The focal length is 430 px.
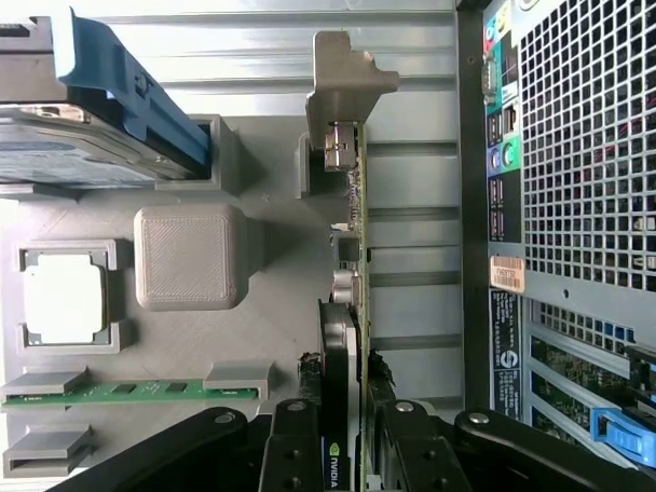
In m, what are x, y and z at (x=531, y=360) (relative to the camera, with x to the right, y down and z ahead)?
(0.116, 0.065, 0.241)

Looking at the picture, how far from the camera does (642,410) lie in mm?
136

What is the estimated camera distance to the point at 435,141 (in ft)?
0.859

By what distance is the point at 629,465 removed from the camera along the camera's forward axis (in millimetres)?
143

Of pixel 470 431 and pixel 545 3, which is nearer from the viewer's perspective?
pixel 470 431

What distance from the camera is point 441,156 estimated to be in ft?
0.860

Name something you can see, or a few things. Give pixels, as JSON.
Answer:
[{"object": "gpu", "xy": [353, 231]}]

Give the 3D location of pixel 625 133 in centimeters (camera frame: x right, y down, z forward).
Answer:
(10.0, -3.8, 14.3)

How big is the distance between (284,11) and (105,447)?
284 mm

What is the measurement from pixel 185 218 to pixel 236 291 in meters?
0.024

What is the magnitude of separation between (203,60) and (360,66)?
0.554ft

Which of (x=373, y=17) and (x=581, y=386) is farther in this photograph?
(x=373, y=17)

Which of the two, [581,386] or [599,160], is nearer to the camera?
[599,160]

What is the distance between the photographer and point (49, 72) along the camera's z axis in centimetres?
9.9

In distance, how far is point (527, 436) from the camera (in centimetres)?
9.3

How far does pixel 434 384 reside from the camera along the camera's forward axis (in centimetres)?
26.5

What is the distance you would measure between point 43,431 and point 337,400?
214mm

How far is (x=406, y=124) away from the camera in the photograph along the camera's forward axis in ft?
0.856
